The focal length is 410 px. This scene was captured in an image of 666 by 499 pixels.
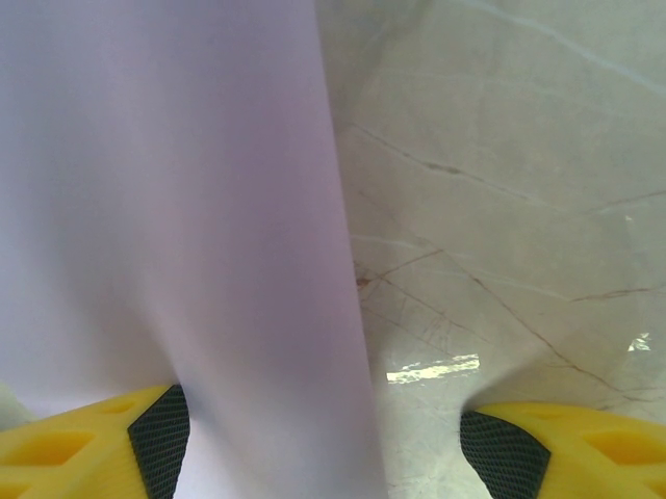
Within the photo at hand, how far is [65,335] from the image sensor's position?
74 millimetres

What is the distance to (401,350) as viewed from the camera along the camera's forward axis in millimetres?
67

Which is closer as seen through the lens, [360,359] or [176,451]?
[360,359]

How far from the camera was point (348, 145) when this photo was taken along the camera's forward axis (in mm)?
50

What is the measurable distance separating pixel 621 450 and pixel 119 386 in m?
0.092

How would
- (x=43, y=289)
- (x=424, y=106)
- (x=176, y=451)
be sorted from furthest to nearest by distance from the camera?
1. (x=176, y=451)
2. (x=43, y=289)
3. (x=424, y=106)

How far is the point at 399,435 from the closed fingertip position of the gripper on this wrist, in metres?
0.018

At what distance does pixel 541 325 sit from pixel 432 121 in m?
0.037

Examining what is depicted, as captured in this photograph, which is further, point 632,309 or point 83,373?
point 83,373

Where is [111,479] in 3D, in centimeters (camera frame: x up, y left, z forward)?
(-3.6, 3.4, 6.4)

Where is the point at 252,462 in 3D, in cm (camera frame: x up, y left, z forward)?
(-4.6, 1.6, 8.8)

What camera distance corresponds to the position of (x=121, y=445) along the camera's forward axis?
67 millimetres

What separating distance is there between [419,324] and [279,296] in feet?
0.072

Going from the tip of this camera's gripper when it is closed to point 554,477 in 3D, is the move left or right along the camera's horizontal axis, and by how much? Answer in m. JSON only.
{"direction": "right", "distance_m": 0.035}

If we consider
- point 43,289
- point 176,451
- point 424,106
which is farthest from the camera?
point 176,451

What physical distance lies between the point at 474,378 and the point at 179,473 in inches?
2.65

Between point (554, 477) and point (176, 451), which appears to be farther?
point (176, 451)

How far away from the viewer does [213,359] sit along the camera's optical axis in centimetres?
7.1

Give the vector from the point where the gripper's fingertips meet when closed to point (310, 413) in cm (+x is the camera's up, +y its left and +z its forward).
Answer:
(0.5, 0.5, -1.7)

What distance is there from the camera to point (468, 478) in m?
0.086

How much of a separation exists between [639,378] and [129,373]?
0.089 m

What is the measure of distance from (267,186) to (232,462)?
67mm

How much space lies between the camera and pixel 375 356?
66mm

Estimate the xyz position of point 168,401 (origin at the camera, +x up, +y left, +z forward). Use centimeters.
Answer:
(-3.0, 3.2, 8.2)

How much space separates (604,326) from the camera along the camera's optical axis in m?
0.061

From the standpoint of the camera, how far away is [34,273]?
6.7 centimetres
